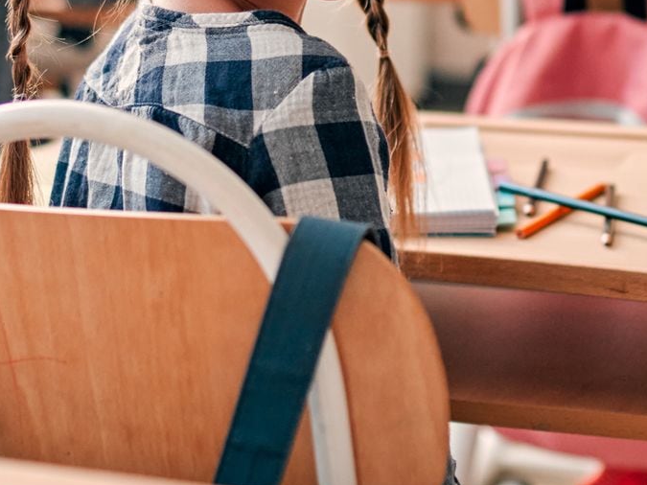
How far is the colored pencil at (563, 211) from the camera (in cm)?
173.8
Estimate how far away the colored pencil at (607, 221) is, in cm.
170.1
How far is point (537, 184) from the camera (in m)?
1.845
